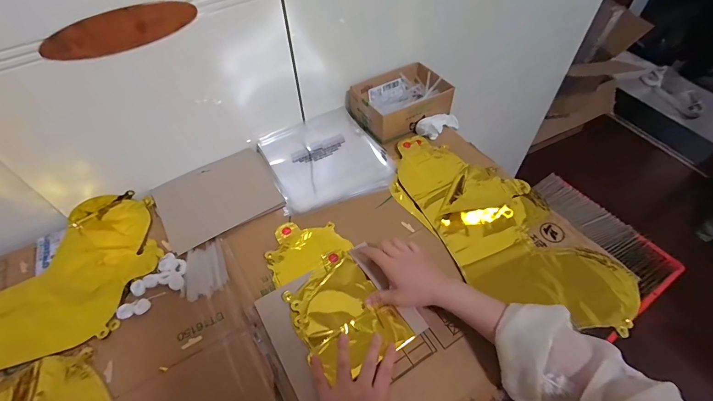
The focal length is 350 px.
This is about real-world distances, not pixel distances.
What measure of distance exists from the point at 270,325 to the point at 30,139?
1.432 ft

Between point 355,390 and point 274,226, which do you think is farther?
point 274,226

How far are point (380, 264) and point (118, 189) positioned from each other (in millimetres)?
487

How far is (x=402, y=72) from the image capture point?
0.791 meters

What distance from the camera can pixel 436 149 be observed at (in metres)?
0.699

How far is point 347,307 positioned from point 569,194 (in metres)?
0.770

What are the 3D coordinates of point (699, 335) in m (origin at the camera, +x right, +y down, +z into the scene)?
(1.555, 0.611, 1.575)

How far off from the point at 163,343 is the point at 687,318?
7.026 feet

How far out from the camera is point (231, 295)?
51.6 centimetres

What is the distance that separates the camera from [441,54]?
1485 millimetres

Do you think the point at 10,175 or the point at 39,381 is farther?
the point at 10,175

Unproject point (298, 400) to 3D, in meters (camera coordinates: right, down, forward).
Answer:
(-0.072, 0.252, 0.437)

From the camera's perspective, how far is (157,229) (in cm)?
59.4

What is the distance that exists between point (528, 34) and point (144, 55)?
4.014 feet

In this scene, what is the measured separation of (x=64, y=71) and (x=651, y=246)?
126.4 centimetres

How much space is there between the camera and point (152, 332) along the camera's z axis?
0.486 meters

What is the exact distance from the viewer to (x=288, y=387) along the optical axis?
446 mm

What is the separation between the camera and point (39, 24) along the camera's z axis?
0.525 metres

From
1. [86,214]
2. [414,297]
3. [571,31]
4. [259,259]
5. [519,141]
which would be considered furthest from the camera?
[519,141]

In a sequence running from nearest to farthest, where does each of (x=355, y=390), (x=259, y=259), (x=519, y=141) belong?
1. (x=355, y=390)
2. (x=259, y=259)
3. (x=519, y=141)

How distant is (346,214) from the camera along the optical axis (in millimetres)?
717

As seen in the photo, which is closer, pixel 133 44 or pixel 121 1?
pixel 133 44

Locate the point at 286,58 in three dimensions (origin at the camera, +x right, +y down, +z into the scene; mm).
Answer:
(-137, -278, 678)
